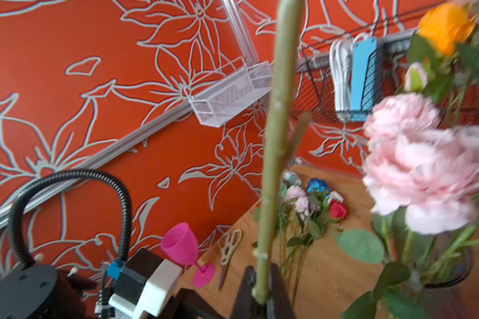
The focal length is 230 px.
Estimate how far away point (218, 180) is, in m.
0.848
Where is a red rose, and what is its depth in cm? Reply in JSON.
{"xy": [338, 211], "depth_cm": 65.9}
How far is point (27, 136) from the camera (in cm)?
52.9
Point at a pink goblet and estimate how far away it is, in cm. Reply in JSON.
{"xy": [179, 246], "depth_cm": 60.3}
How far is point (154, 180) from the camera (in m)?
0.712
